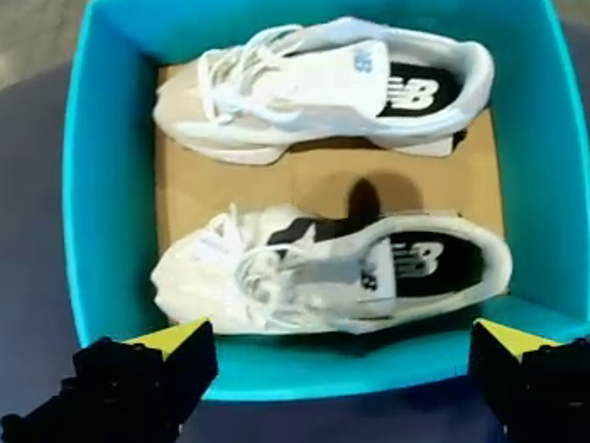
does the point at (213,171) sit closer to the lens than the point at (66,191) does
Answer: no
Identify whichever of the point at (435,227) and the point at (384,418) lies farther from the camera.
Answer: the point at (384,418)
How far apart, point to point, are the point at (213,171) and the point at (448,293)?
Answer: approximately 243 mm
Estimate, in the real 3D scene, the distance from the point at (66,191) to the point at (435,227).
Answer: approximately 261 mm
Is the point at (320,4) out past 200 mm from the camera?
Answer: yes
